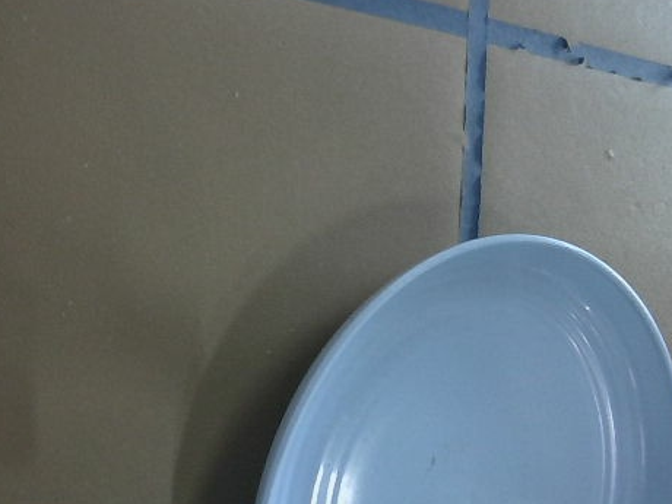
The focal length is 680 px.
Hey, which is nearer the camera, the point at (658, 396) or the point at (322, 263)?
point at (322, 263)

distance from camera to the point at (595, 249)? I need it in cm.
30.0

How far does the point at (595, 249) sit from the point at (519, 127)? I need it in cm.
6.8

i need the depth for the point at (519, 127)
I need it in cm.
27.4

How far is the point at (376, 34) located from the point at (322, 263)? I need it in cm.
8.3

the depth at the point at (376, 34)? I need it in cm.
23.7

